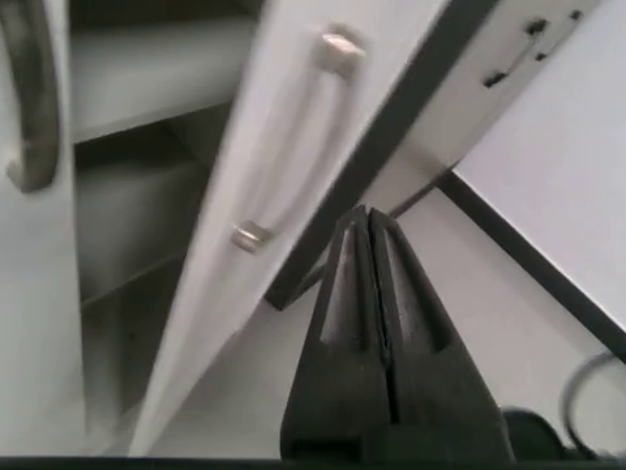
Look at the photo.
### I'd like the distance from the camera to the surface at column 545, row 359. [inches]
about 48.7 inches

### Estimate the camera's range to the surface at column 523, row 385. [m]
about 1.138 meters

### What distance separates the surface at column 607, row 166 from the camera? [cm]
about 117.2 centimeters

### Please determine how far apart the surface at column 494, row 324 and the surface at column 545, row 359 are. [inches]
about 8.2 inches

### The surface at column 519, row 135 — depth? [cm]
about 126.9 centimeters

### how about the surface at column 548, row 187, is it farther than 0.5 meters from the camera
yes

